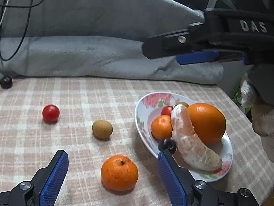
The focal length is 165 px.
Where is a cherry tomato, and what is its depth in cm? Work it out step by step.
Location: (51, 113)
Edge pixels: (51, 104), (51, 124)
Span in the image = 124 - 104 = 20 px
Actual span: about 2.8 cm
Depth = focal length * actual span / span in the image = 165 * 2.8 / 20 = 23.1 cm
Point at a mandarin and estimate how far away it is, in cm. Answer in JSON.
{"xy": [119, 173], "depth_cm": 15.3}
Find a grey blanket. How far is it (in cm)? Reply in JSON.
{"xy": [76, 12], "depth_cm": 28.0}
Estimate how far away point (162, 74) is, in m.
0.386
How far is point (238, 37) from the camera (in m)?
0.070
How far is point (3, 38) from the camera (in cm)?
24.9
